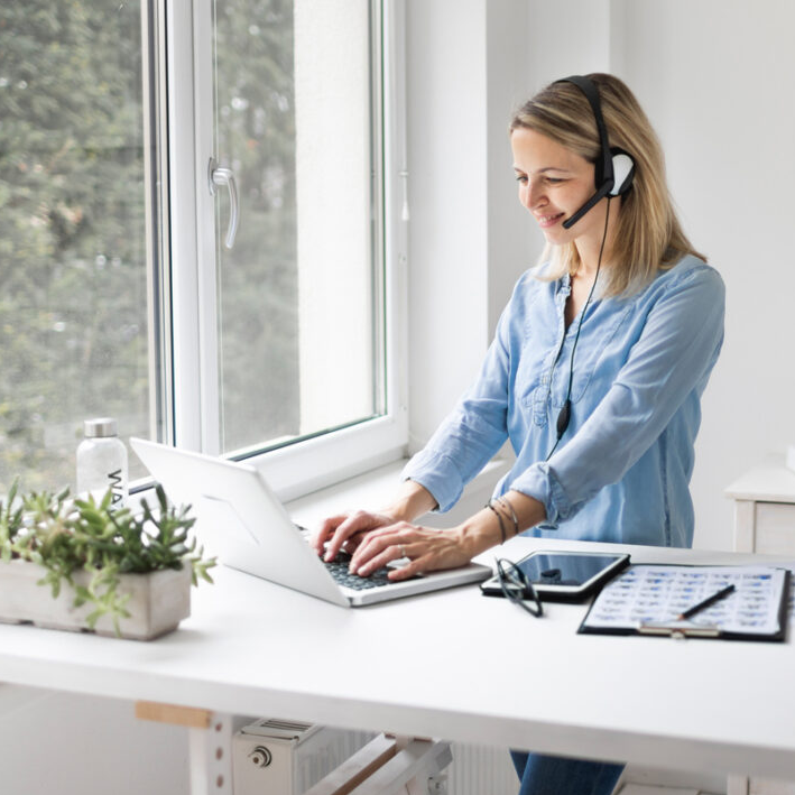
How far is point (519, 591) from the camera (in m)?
1.303
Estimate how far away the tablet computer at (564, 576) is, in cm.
138.0
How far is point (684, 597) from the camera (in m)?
1.251
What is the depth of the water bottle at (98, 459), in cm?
149.0
